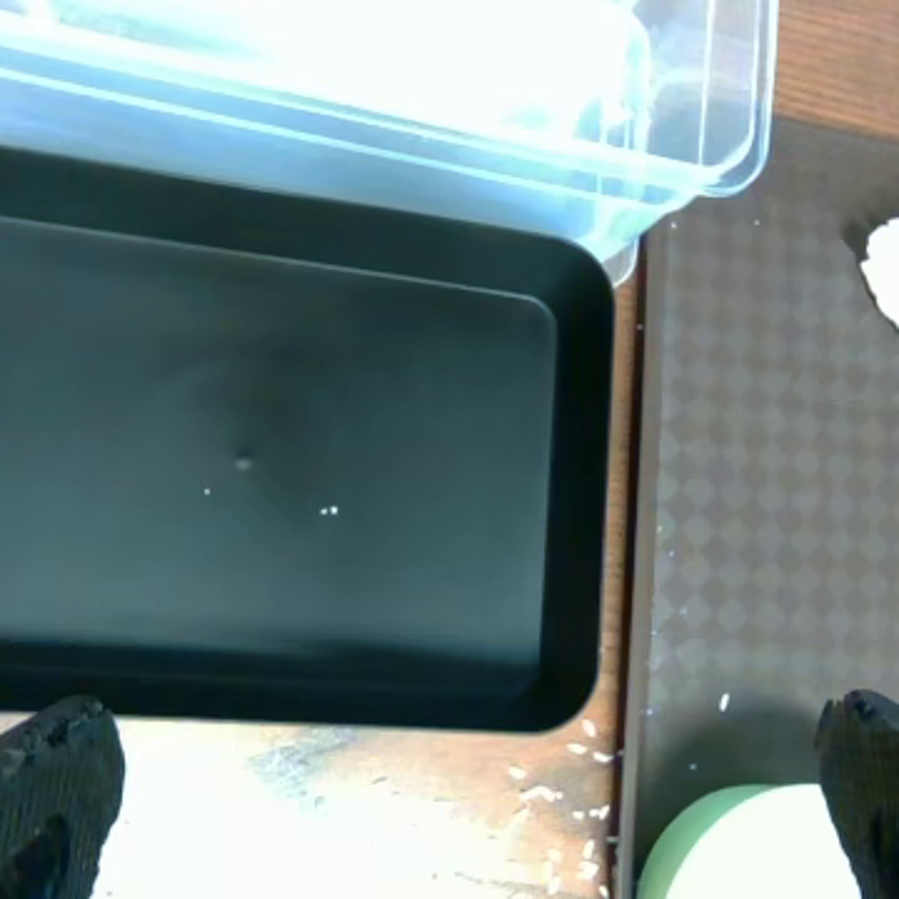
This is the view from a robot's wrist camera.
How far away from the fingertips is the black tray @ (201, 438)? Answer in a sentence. The black tray @ (201, 438) is located 24 centimetres from the end effector's fingertips.
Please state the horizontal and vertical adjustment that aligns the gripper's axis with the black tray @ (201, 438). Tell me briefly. Move the gripper 10 centimetres left and 6 centimetres down.
